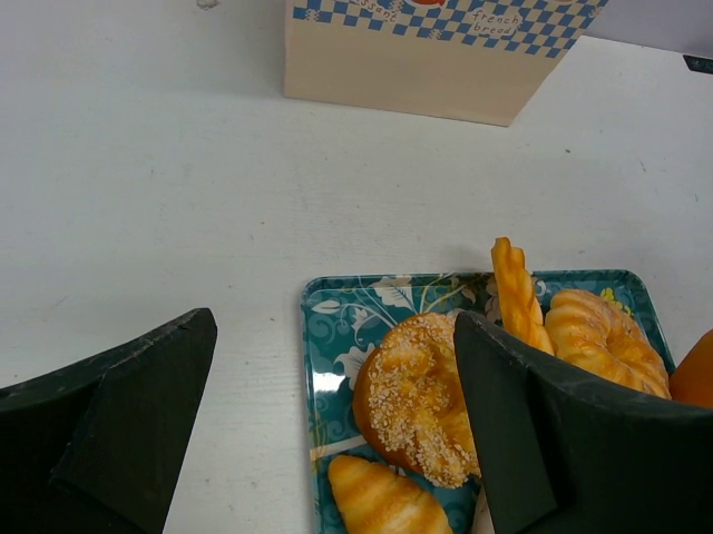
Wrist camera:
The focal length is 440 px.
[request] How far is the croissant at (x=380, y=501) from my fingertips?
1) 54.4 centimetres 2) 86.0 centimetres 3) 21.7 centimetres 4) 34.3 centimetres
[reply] 3)
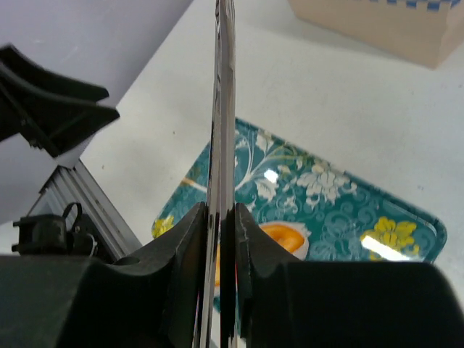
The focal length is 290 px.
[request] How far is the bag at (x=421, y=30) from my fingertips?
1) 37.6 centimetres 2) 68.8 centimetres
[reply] 1)
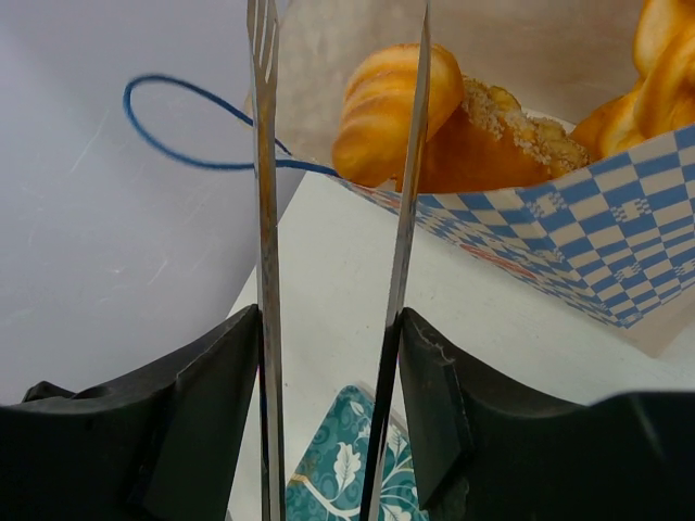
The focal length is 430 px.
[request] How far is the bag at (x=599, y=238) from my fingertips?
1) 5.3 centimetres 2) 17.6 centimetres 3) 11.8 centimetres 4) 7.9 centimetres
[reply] 3)
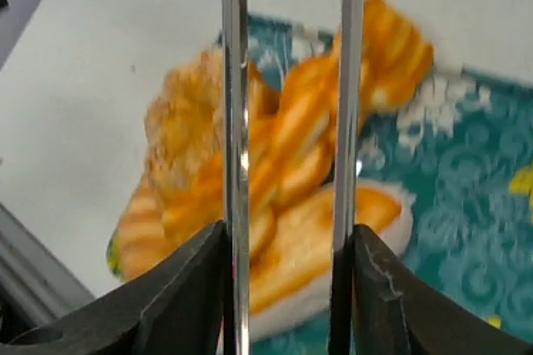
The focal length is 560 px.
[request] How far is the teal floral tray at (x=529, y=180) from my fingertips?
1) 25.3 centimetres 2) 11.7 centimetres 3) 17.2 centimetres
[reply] 1)
